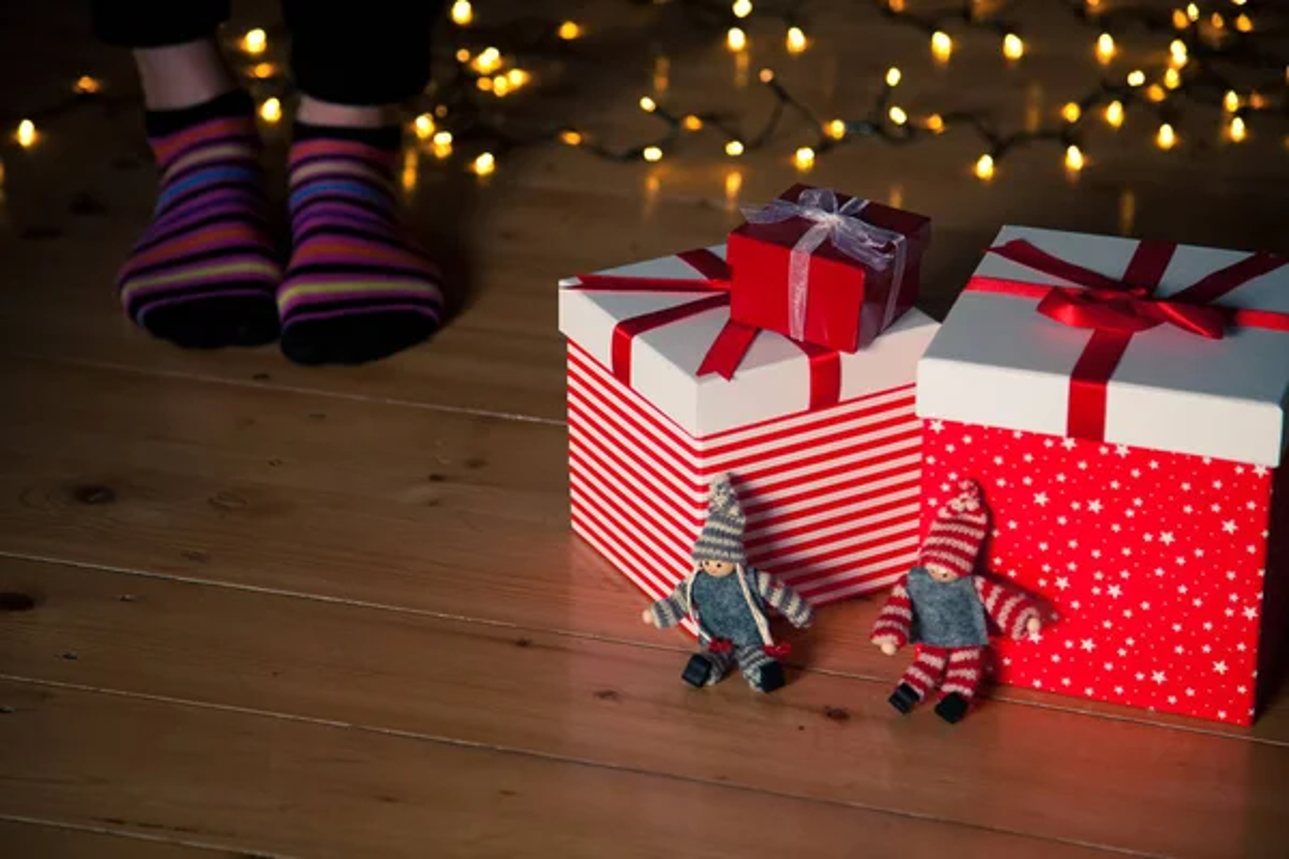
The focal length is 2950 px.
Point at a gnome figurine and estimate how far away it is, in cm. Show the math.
Pixel: (950, 613)
Opposite edges: (935, 711), (974, 484)
Size in pixels = √((974 - 935)² + (711 - 484)²) = 230 px
Physical size ≈ 10.7 cm
Distance from the camera = focal length · physical size / size in pixels = 2950 · 10.7 / 230 = 137.2 cm
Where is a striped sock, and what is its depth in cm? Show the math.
Pixel: (205, 233)
Opposite edges: (203, 346), (209, 102)
Size in pixels = √((209 - 203)² + (346 - 102)²) = 244 px
Physical size ≈ 14.5 cm
Distance from the camera = focal length · physical size / size in pixels = 2950 · 14.5 / 244 = 175.3 cm
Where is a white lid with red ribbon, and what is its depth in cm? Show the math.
Pixel: (714, 348)
Opposite edges: (559, 310), (911, 383)
Size in pixels = √((911 - 559)² + (383 - 310)²) = 359 px
Physical size ≈ 17.1 cm
Distance from the camera = focal length · physical size / size in pixels = 2950 · 17.1 / 359 = 140.5 cm
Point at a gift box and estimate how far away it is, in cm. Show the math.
Pixel: (735, 426)
Opposite edges: (568, 348), (916, 520)
Size in pixels = √((916 - 568)² + (520 - 348)²) = 388 px
Physical size ≈ 18.7 cm
Distance from the camera = focal length · physical size / size in pixels = 2950 · 18.7 / 388 = 142.2 cm
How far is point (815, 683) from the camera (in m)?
1.394
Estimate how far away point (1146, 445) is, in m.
1.303
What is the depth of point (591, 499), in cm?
149.4
